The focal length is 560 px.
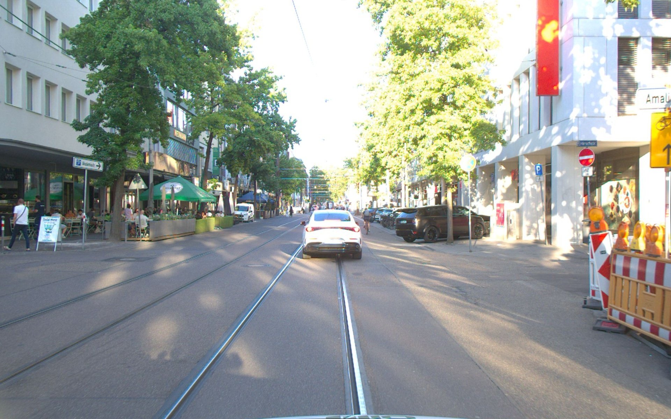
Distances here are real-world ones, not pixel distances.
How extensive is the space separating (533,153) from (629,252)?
59.8 ft

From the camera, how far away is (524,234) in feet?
86.1

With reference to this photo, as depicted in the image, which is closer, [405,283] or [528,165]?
[405,283]

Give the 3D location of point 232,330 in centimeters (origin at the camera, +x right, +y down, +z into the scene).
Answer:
(-138, 151, 720)

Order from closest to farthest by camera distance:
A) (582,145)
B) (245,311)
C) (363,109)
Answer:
(245,311), (582,145), (363,109)

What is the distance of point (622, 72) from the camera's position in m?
21.0

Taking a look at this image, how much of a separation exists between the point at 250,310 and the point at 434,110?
19.2 m

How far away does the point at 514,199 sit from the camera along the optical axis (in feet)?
99.0

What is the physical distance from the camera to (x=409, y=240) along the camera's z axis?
93.5 ft

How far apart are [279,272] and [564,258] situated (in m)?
9.95

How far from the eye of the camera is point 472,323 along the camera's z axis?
25.6ft

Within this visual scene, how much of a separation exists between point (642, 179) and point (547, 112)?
4464mm

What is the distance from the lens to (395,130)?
27333 millimetres

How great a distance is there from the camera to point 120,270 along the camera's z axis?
46.6 ft

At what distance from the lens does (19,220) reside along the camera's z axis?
23924mm

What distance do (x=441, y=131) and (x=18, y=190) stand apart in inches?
804

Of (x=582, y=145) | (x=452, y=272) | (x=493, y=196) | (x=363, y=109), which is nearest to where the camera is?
(x=452, y=272)

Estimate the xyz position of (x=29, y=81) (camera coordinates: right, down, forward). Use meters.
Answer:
(-14.57, -5.55, 26.37)

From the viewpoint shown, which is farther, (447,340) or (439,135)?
(439,135)

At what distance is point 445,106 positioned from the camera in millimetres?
26356

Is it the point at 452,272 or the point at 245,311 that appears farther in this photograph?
the point at 452,272

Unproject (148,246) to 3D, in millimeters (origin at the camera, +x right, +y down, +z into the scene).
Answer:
(-8058, 1606, 23588)

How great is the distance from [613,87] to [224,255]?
15176mm
